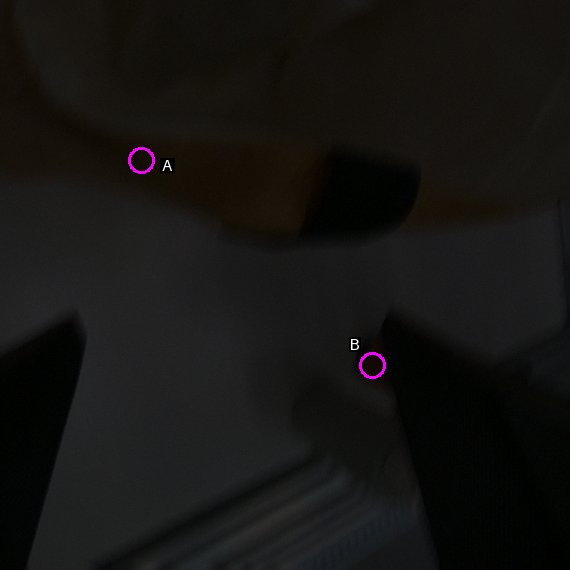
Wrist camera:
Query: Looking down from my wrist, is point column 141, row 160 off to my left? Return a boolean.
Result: True
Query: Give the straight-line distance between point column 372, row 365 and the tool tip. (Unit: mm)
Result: 403 mm
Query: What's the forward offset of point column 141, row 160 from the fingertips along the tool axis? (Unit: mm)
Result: 27 mm
